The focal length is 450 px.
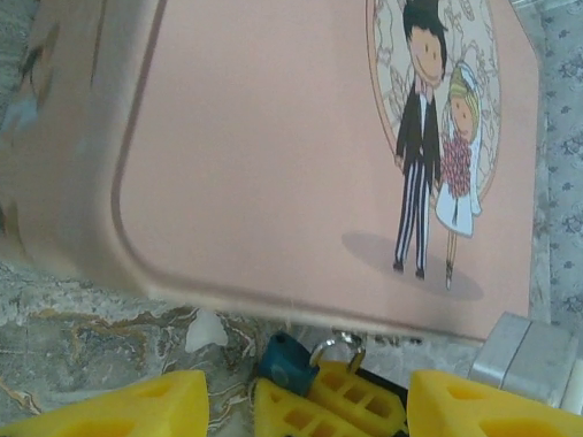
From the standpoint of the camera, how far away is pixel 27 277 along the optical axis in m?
0.139

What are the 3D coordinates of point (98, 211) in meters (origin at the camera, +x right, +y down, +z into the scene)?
(-0.031, -0.001, 0.072)

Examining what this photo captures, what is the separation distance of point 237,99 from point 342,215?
44mm

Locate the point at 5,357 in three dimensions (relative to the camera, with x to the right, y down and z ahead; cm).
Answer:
(-8.6, 4.2, 13.4)

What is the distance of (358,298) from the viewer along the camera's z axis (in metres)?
0.125

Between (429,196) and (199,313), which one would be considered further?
(199,313)

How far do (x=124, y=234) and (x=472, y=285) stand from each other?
0.157 meters

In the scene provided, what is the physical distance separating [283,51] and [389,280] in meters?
0.074

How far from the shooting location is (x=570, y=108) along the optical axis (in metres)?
0.660

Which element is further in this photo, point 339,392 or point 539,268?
point 539,268

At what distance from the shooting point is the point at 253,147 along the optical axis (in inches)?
3.78

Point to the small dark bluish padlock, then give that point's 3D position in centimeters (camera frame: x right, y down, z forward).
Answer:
[282,358], at (-0.3, 5.3, 17.2)

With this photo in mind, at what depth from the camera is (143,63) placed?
77mm

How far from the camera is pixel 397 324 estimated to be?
14.1 cm

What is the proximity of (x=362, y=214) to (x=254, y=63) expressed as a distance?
52mm

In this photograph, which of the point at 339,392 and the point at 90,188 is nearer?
the point at 90,188

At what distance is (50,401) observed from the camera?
0.144m

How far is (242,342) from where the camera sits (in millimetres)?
205
